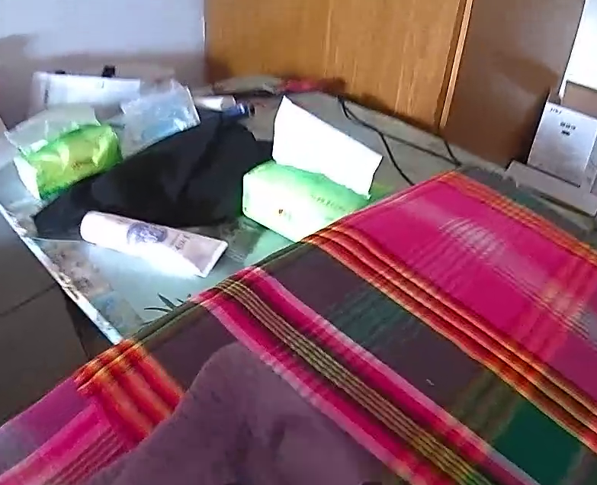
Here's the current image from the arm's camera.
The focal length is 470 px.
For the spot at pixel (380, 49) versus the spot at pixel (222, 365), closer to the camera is the spot at pixel (222, 365).
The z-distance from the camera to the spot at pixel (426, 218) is 303 millimetres.
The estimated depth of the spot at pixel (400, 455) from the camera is 169 millimetres.
